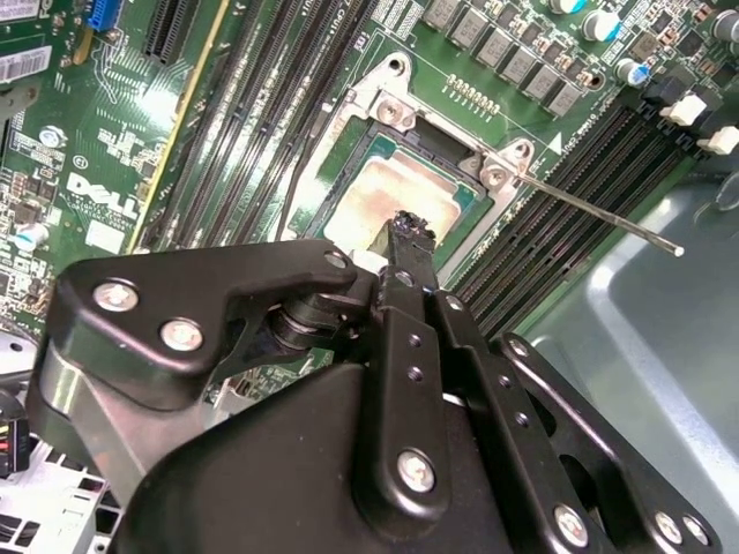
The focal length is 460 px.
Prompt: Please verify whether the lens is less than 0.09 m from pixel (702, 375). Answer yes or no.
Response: no

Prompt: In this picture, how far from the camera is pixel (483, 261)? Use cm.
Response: That's 19.3 cm.

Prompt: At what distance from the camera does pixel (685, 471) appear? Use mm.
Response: Estimated at 135 mm.

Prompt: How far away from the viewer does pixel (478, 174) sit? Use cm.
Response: About 17.3 cm.

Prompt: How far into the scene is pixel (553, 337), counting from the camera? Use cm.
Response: Its depth is about 20.5 cm.

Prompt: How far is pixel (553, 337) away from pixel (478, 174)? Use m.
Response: Roughly 0.085 m.

